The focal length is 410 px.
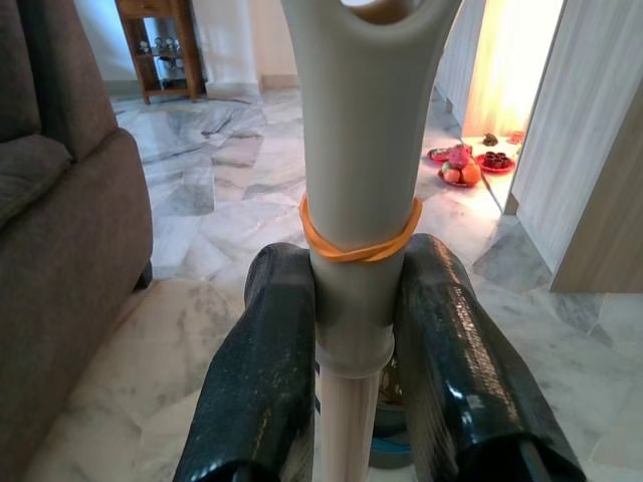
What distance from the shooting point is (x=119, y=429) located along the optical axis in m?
0.88

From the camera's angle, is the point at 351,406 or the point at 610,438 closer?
the point at 351,406

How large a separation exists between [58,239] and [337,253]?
0.89 meters

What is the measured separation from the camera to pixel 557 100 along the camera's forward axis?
111.6 centimetres

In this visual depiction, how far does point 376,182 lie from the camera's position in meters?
0.07

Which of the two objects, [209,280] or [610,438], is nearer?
[610,438]

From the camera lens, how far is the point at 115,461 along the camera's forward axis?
0.83m

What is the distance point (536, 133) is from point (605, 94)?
0.33m

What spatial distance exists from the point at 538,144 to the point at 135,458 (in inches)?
52.03

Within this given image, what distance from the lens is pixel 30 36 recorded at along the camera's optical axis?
808 millimetres

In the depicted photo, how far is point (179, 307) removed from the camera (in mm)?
1146

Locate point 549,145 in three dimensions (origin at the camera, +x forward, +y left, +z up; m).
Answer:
(1.163, -0.637, 0.267)

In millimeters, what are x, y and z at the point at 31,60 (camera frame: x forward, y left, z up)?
(812, 580, 353)

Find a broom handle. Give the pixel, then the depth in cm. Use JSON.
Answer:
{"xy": [354, 181], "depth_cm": 6.7}

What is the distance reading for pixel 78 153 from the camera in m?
0.86

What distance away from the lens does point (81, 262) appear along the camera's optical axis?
0.84 m

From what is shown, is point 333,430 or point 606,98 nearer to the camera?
point 333,430

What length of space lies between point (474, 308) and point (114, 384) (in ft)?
3.54
